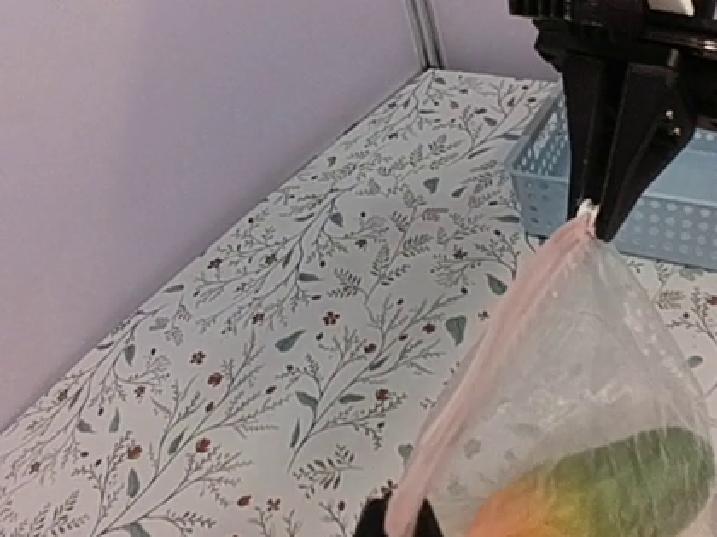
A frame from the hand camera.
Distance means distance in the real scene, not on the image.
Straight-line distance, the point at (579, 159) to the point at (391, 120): 60.6 cm.
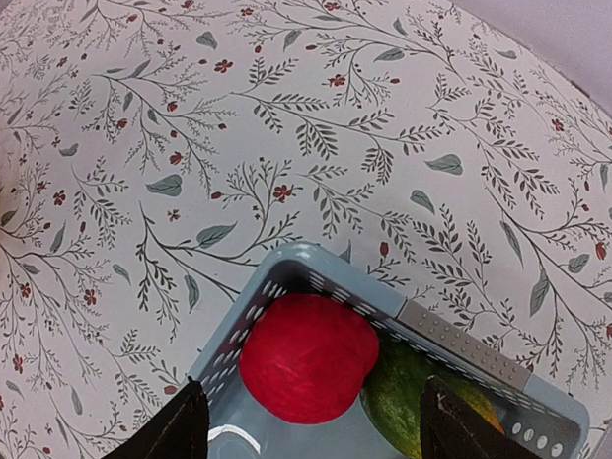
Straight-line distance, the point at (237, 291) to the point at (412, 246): 12.9 cm.
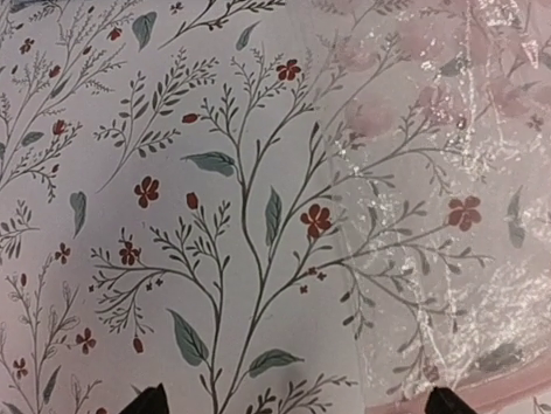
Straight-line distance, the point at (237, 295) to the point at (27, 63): 25.7 cm.
